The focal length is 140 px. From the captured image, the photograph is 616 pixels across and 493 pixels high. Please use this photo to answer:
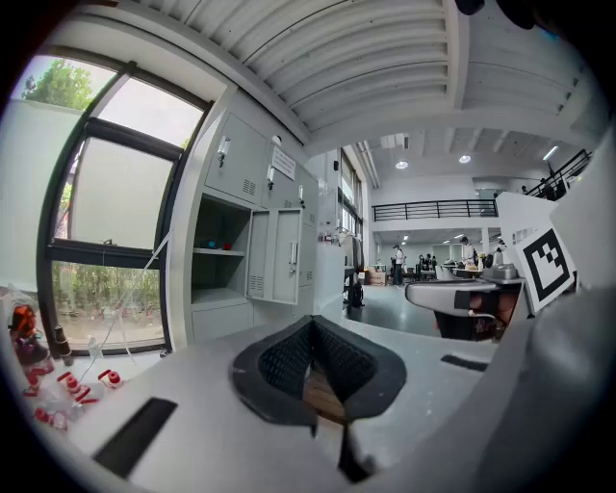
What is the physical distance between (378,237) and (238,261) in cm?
697.1

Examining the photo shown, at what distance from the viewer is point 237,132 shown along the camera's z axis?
0.567 meters

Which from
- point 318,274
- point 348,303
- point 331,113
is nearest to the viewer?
point 318,274

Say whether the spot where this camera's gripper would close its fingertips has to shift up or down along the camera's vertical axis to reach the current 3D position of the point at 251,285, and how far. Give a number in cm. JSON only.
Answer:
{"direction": "down", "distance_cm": 13.5}

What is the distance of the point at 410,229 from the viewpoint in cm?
557.9

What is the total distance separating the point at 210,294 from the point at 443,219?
297.75 inches

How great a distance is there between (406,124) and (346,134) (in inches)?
28.22

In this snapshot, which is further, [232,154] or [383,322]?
[383,322]

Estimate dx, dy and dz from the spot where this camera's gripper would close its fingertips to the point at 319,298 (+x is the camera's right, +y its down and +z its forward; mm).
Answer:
(73, 386, 1039)

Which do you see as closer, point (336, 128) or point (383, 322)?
point (336, 128)

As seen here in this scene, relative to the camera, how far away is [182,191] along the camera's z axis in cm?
64.4

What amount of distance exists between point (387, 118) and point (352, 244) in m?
2.054

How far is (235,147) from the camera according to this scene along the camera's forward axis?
1.869 feet

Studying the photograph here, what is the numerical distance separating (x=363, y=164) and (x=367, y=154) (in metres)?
0.512

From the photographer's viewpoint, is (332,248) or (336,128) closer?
(332,248)

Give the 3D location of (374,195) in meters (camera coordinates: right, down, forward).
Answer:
(3.263, -2.464, 6.669)

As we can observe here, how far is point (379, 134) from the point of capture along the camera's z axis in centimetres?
140.8

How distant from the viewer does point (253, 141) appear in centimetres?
65.6

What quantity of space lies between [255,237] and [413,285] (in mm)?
652

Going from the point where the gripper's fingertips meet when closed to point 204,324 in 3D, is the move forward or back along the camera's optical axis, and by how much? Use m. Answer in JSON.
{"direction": "forward", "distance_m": 0.345}

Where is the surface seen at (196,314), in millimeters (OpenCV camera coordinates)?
(-420, 259, 435)

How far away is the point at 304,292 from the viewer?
1.035 metres

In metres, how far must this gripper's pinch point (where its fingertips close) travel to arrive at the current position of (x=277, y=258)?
0.543

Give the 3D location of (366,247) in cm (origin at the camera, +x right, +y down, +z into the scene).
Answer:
(231.2, 10.3, 566.8)

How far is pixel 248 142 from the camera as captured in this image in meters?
0.631

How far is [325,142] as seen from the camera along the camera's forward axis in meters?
1.688

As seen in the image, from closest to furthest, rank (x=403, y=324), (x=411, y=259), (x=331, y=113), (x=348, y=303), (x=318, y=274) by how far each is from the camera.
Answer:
1. (x=318, y=274)
2. (x=331, y=113)
3. (x=403, y=324)
4. (x=348, y=303)
5. (x=411, y=259)
